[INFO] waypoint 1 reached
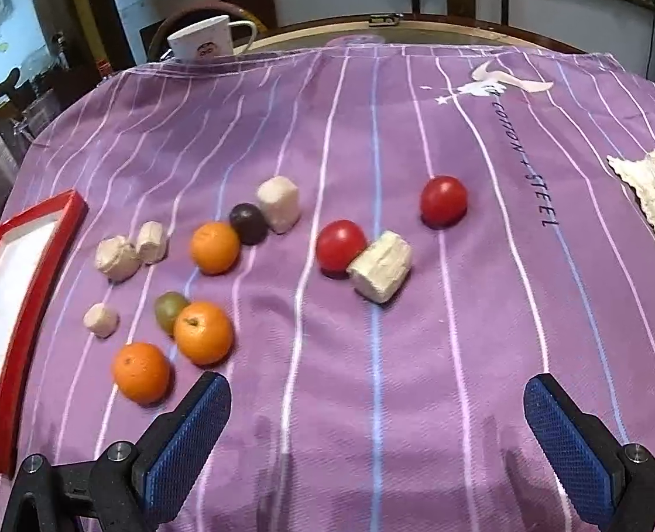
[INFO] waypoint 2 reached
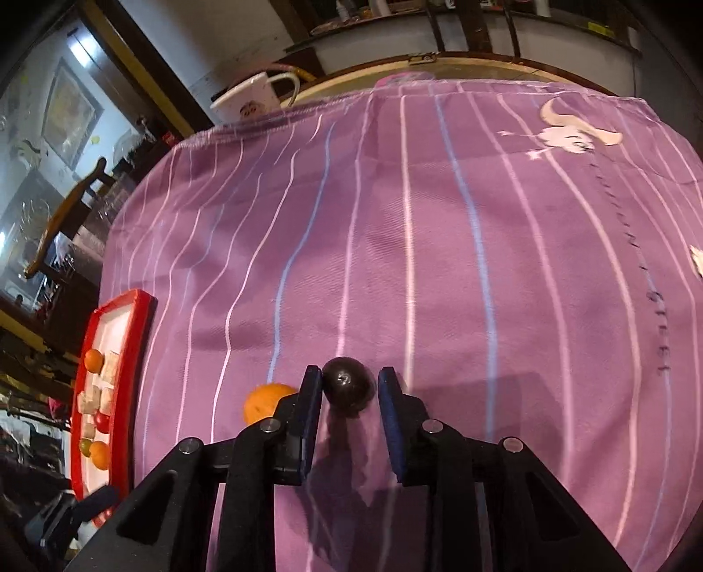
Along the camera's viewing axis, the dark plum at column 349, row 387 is 4.9 in out.
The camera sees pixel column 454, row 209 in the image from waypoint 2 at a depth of 6.4 in.
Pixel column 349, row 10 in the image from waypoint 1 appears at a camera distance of 51.0 in.
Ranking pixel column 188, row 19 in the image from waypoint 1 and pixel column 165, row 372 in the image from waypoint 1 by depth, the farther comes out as pixel column 188, row 19 in the image from waypoint 1.
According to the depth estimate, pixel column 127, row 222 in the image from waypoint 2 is 13.1 in from the camera.
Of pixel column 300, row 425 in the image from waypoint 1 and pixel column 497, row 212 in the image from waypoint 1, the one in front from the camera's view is pixel column 300, row 425 in the image from waypoint 1.
